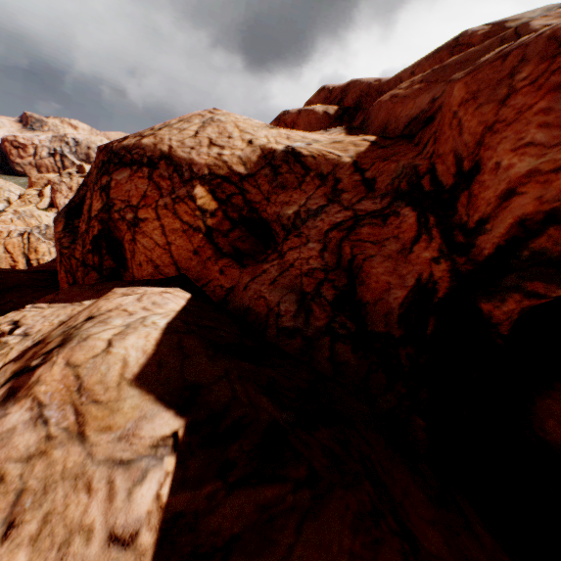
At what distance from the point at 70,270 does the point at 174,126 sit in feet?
23.6

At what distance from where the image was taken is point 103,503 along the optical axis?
3973 mm

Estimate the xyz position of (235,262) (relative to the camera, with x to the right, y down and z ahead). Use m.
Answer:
(-1.46, -0.58, 9.96)

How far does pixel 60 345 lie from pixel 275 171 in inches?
294

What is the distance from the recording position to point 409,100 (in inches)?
480

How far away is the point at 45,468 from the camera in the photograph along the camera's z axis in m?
4.30

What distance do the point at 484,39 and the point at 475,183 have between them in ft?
42.2

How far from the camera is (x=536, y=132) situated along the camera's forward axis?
5248 millimetres

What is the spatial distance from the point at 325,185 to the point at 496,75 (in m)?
4.49

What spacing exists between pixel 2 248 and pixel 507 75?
167 feet

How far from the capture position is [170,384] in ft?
17.3

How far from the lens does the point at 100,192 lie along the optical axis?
36.9 feet

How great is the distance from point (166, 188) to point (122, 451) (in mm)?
8111

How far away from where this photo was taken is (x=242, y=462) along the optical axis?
173 inches

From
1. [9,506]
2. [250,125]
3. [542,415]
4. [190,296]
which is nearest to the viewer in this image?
[9,506]

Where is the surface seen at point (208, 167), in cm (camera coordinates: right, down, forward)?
(-235, -364, 987)

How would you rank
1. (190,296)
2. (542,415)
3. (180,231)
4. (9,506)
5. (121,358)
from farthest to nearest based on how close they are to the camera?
(180,231), (190,296), (542,415), (121,358), (9,506)

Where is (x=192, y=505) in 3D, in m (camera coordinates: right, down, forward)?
(-1.10, 2.78, 3.96)

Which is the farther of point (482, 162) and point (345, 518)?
point (482, 162)

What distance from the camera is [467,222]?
6504mm

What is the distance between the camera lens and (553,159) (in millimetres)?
4997

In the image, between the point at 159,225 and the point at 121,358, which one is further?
the point at 159,225
